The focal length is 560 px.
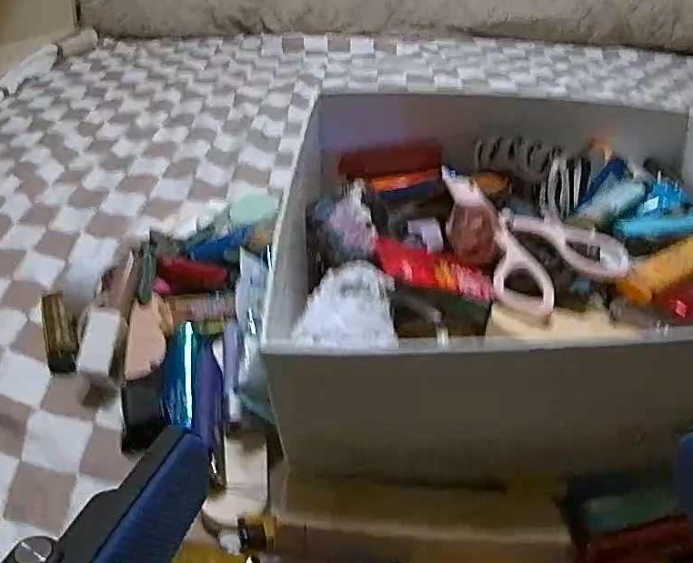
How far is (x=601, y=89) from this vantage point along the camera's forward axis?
73.6cm

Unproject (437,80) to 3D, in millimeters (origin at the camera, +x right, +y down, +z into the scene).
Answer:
(122, -281, 738)

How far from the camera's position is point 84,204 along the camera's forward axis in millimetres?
479

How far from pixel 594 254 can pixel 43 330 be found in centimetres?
34.5

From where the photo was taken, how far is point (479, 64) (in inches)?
31.78

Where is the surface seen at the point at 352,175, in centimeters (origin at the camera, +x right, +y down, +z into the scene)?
(0.4, -7.8, 41.1)

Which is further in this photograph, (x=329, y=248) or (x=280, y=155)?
(x=280, y=155)

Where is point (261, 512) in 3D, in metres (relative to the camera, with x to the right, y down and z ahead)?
(-0.041, 0.104, 0.237)

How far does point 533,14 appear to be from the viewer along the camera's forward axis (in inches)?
35.89

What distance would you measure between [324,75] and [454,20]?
34.6 centimetres

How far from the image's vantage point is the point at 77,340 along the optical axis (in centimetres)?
32.4

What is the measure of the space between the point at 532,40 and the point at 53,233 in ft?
2.881

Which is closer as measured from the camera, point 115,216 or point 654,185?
point 654,185

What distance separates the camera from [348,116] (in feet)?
1.302

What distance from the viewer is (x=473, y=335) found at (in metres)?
0.255

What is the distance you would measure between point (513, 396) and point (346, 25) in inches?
35.47

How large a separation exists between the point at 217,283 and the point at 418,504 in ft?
0.657

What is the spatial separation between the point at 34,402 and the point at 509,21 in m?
0.966

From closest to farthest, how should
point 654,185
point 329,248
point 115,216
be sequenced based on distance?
1. point 329,248
2. point 654,185
3. point 115,216

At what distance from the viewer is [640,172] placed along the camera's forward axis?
39.3cm

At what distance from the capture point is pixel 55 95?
0.693m

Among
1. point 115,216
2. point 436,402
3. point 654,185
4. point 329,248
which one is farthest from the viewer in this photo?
point 115,216

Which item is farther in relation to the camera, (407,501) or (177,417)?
(177,417)
